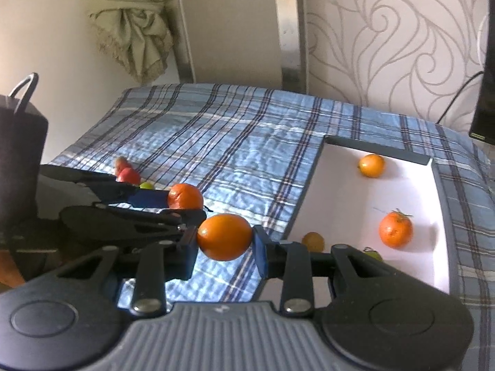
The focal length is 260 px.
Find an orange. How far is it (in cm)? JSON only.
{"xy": [223, 234], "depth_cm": 12.5}
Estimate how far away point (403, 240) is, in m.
0.200
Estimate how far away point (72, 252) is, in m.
0.113
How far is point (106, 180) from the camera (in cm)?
20.9
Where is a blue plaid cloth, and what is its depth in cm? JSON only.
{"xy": [246, 144], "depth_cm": 42.1}
